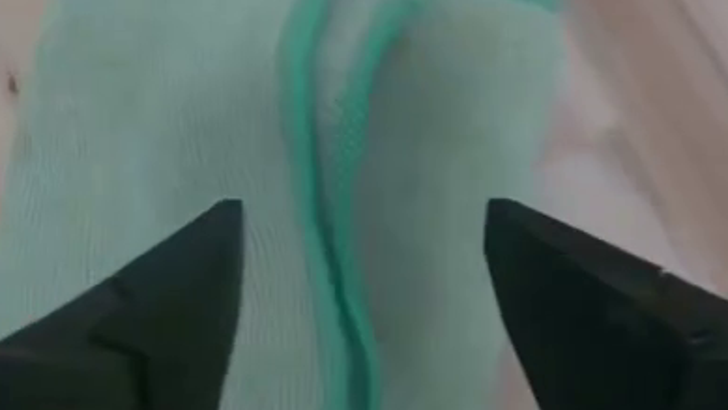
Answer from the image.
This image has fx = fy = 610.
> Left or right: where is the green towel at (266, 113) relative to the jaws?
left
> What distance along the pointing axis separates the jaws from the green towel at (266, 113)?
around 65 millimetres
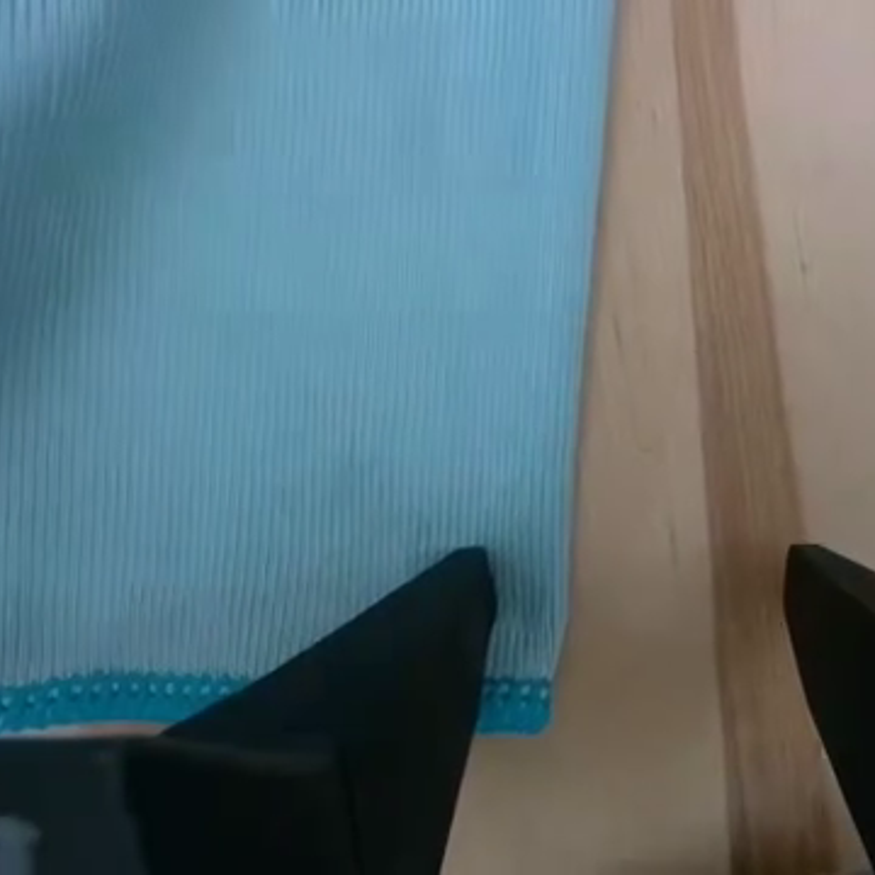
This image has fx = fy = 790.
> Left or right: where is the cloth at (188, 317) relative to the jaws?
left
